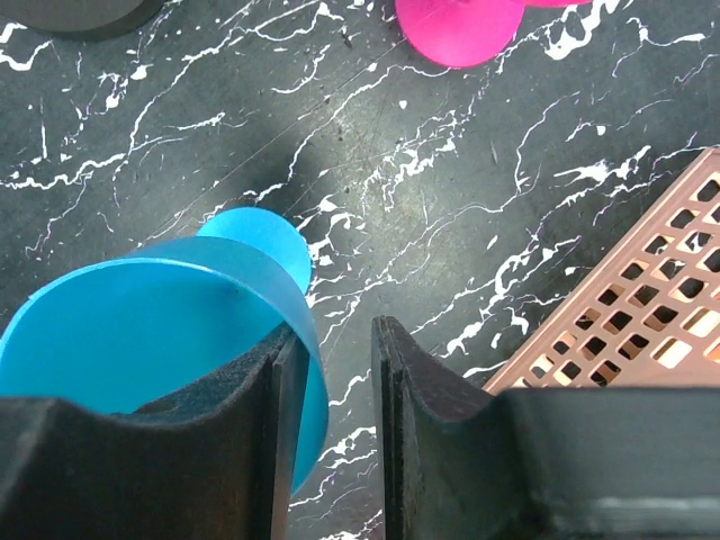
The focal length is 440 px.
Question: What depth does the camera see the spot at (6,267) at (centimetres)? Reply in plain English.
Answer: Its depth is about 25.9 centimetres.

Question: Where along the depth axis is the spot at (199,398), counting from the camera (centimetres)? Reply in plain English.
Answer: Depth: 7.6 centimetres.

Question: Which one is less deep in the scene, the spot at (665,297) or the spot at (250,330)? Reply in plain English.
Answer: Looks like the spot at (250,330).

Question: Depth of the spot at (123,124) from the viewer (centimetres)? Reply in plain English.
Answer: 24.5 centimetres, roughly.

